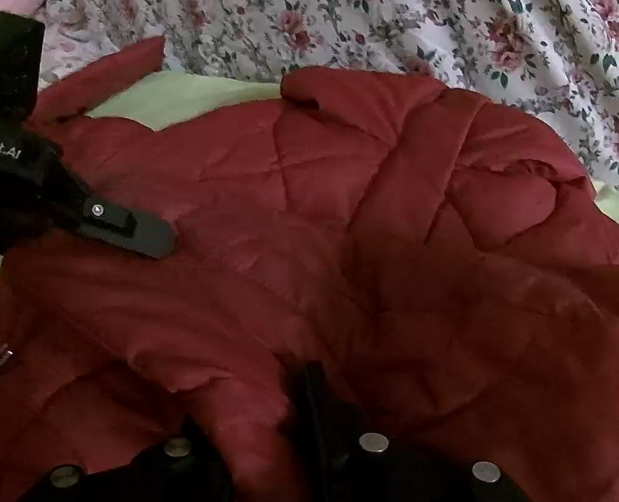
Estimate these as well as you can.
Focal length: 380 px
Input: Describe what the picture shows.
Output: A puffy dark-red quilted jacket lies spread out in front of a white floral fabric, with black gripper parts visible at the left and bottom edges.
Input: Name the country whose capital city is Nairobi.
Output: Kenya
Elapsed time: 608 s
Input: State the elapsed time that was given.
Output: The elapsed time is 608 seconds.
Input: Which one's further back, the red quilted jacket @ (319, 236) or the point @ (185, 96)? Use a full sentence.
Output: When the red quilted jacket @ (319, 236) and the point @ (185, 96) are compared by camera distance, the farther is the point @ (185, 96).
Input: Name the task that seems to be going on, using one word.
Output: Folding
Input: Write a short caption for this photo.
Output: Grippers over a red quilted jacket
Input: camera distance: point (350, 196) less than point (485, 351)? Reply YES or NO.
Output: NO
